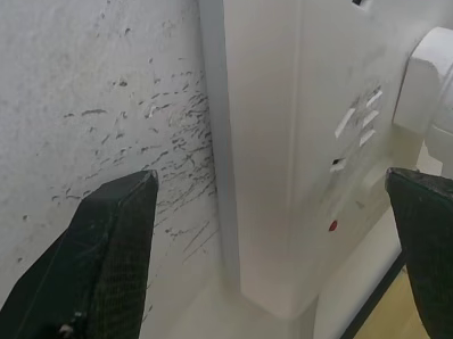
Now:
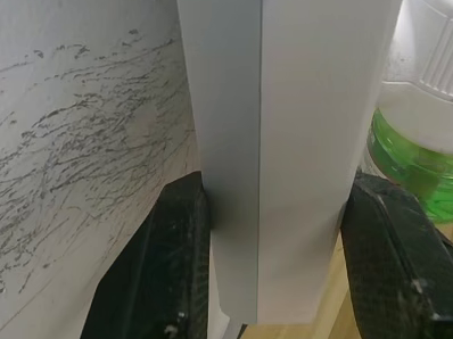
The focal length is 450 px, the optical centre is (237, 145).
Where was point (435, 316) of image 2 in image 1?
on the gripper
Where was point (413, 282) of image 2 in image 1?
on the gripper
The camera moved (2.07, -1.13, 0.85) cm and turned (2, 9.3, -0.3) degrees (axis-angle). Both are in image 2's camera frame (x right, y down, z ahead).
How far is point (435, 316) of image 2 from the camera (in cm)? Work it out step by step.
Match in image 1: it moves with the camera, so can't triangulate
Depth ≈ 5.8 cm
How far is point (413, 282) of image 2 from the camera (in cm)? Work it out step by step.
Match in image 1: it moves with the camera, so can't triangulate
Depth ≈ 6.1 cm
